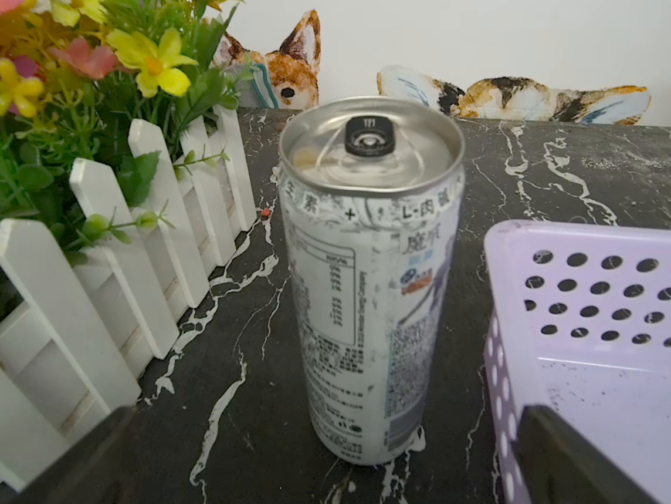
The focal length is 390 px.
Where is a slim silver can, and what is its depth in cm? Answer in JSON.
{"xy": [372, 174], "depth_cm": 10.6}
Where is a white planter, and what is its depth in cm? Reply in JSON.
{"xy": [36, 382], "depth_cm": 15.9}
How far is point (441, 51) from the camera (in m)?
0.44
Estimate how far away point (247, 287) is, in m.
0.27
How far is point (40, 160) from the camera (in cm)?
14.5
